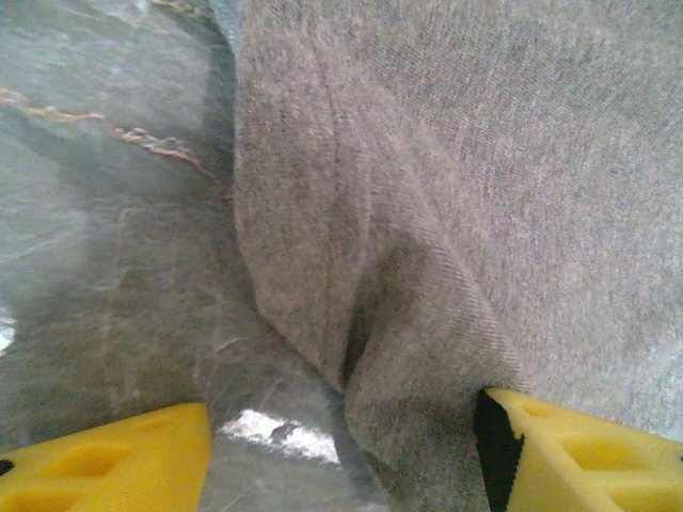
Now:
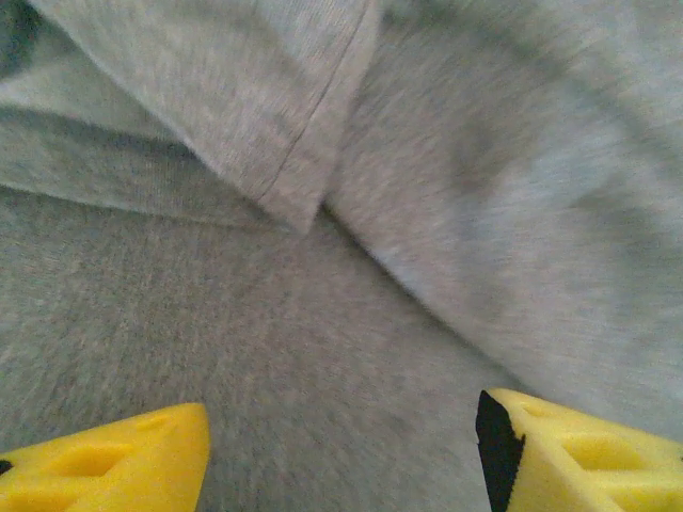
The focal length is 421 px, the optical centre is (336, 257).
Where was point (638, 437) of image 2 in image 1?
on the gripper
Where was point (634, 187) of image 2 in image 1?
out of view
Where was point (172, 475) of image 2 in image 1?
on the gripper
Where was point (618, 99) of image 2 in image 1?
out of view
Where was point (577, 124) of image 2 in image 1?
out of view
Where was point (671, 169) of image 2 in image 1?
out of view
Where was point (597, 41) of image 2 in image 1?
out of view
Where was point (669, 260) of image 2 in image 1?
out of view
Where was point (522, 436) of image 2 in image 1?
on the gripper
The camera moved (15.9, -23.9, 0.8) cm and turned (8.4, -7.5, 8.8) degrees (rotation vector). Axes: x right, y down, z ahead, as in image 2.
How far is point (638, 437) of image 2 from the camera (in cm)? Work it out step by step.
In image 1: it moves with the camera, so can't triangulate
Estimated depth ≈ 6.8 cm
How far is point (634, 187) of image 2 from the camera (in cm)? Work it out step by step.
In image 1: out of view, so can't triangulate
Estimated depth ≈ 17.0 cm
